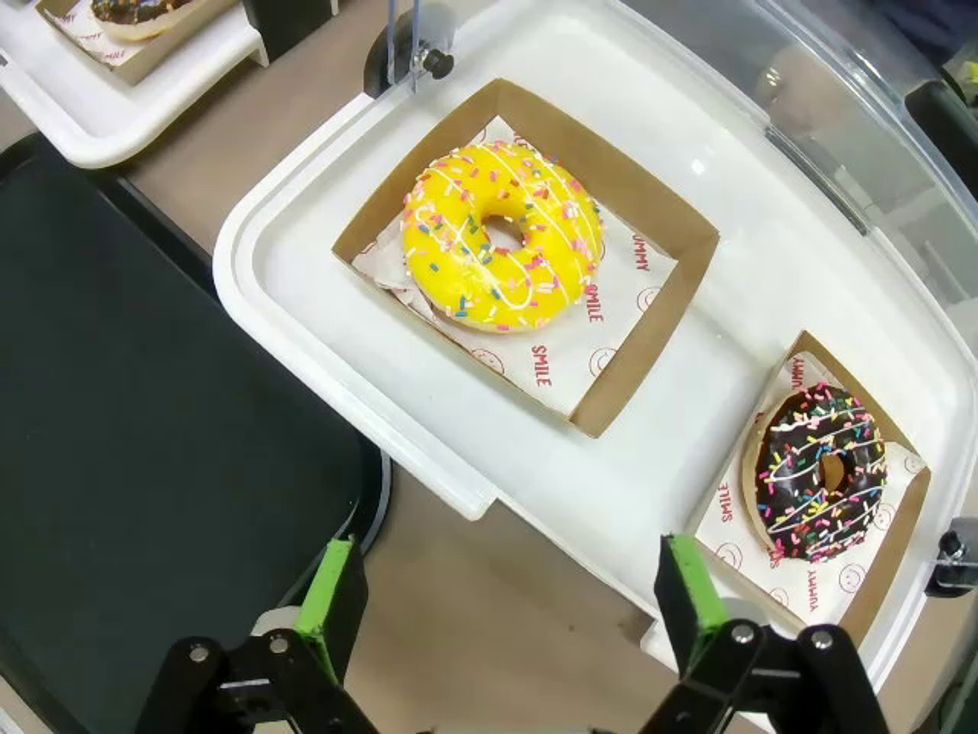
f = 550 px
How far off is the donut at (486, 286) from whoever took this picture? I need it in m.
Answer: 0.231 metres
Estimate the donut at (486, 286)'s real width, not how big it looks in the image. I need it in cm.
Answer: 9.1 centimetres
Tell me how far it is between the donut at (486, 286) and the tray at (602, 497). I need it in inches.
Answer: 4.5 inches
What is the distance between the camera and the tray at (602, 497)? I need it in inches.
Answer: 10.1 inches
